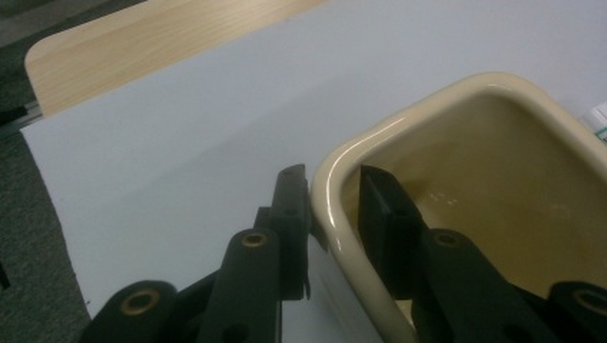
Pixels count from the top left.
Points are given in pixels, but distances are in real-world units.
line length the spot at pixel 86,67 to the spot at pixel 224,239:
19.1 cm
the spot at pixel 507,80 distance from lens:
8.2 cm
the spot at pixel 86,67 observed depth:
24.9 cm
